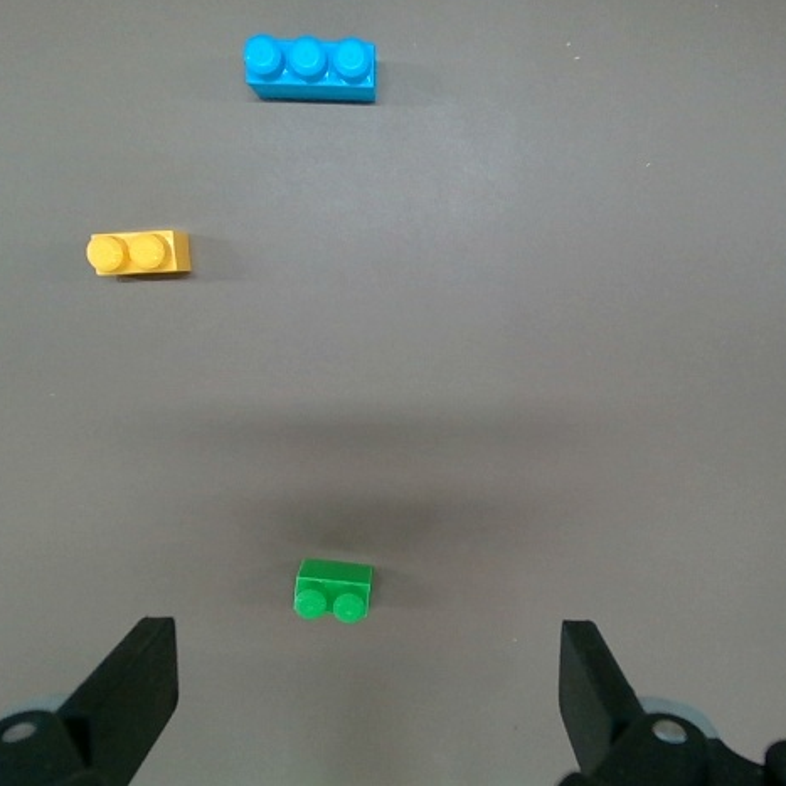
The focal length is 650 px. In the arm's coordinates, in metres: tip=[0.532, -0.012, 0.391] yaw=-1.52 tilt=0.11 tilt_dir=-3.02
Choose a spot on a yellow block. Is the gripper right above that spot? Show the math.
Yellow block: at (143, 251)
Spot straight below the gripper: (396, 370)
Gap right in the picture ~ -0.187 m
Gap up in the picture ~ 0.102 m
Picture right, in the arm's axes = (cos(yaw), sin(yaw)) = (cos(-1.52), sin(-1.52)) = (0.051, -0.999)
Picture up, in the arm's axes = (-sin(yaw), cos(yaw)) = (0.999, 0.051)
Move = gap right * picture right + gap up * picture up = -0.187 * (0.051, -0.999) + 0.102 * (0.999, 0.051) = (0.092, 0.192) m
Goal = tip + move = (0.532, -0.012) + (0.092, 0.192) = (0.624, 0.180) m
Length of the move = sqrt(0.092**2 + 0.192**2) = 0.213 m
Lined up (within 0.02 m)? 0.213 >= 0.02, so no
